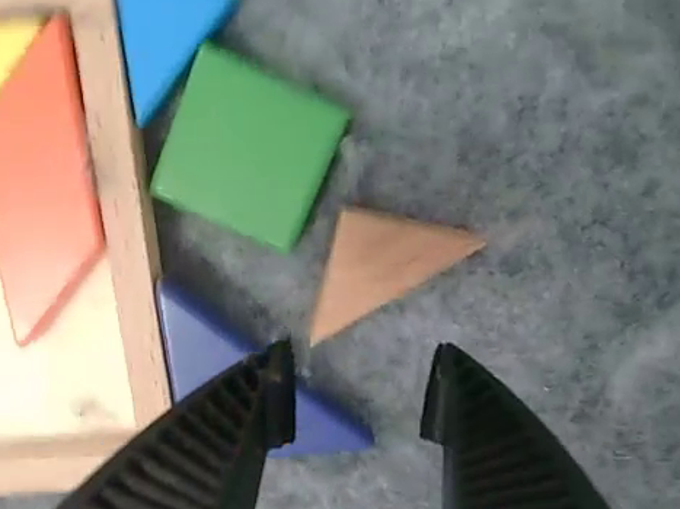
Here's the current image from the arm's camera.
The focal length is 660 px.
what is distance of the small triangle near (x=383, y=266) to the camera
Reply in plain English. 0.158 m from the camera.
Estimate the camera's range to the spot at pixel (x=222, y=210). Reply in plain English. The depth is 0.154 m.
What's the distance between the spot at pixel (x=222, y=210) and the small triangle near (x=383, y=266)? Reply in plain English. Looks like 0.041 m.
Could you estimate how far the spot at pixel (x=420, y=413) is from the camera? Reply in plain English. 0.175 m, roughly.
